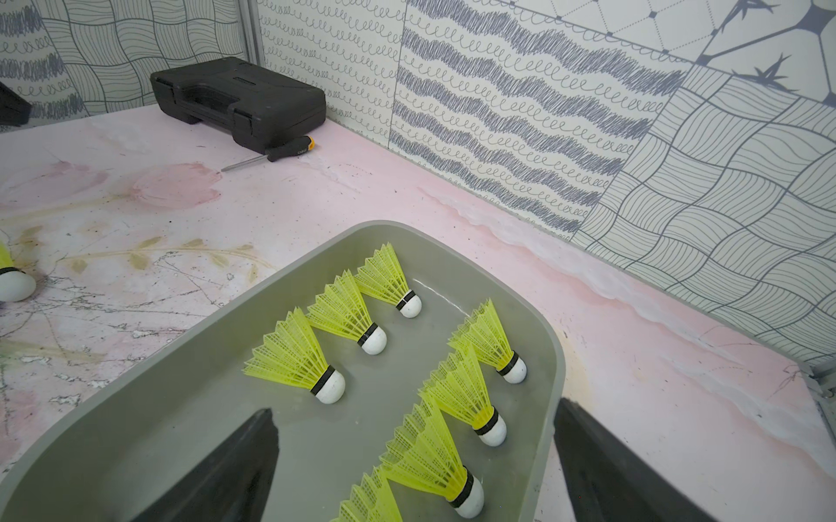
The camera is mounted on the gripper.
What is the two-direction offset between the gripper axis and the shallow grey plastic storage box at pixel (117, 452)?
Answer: Aligning the claw with the shallow grey plastic storage box at pixel (117, 452) in the gripper frame takes 20.5 cm to the left and 11.5 cm down.
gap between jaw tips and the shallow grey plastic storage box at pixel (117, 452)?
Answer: The straight-line distance between the gripper tips and the shallow grey plastic storage box is 24.2 cm.
